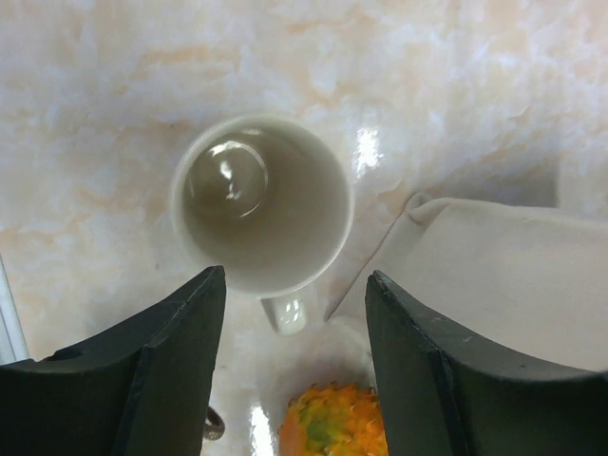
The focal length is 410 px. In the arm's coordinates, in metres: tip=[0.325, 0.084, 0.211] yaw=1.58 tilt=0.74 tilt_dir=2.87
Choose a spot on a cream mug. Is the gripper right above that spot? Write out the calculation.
Cream mug: pixel (260, 189)
Going straight down, the gripper lands at: (234, 213)
Gap right in the picture ≈ 0.022 m
Gap up in the picture ≈ 0.019 m
Picture right, in the arm's axes = (cos(yaw), sin(yaw)) = (cos(1.58), sin(1.58)) = (-0.009, 1.000)
Picture up, in the arm's axes = (-sin(yaw), cos(yaw)) = (-1.000, -0.009)
Move = gap right × picture right + gap up × picture up = 0.022 × (-0.009, 1.000) + 0.019 × (-1.000, -0.009) = (-0.019, 0.022) m
Goal = tip + move = (0.325, 0.084) + (-0.019, 0.022) = (0.306, 0.106) m
Distance to move = √((-0.019)² + 0.022²) = 0.029 m
Lined up (within 0.02 m)? 0.029 ≥ 0.02, so no
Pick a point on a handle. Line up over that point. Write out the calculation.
Handle: pixel (283, 308)
Going straight down, the gripper lands at: (234, 213)
Gap right in the picture ≈ 0.015 m
Gap up in the picture ≈ -0.039 m
Picture right, in the arm's axes = (cos(yaw), sin(yaw)) = (cos(1.58), sin(1.58)) = (-0.009, 1.000)
Picture up, in the arm's axes = (-sin(yaw), cos(yaw)) = (-1.000, -0.009)
Move = gap right × picture right + gap up × picture up = 0.015 × (-0.009, 1.000) + (-0.039) × (-1.000, -0.009) = (0.039, 0.015) m
Goal = tip + move = (0.325, 0.084) + (0.039, 0.015) = (0.364, 0.099) m
Distance to move = √(0.039² + 0.015²) = 0.042 m
Lined up before moving (within 0.02 m)? 0.042 ≥ 0.02, so no
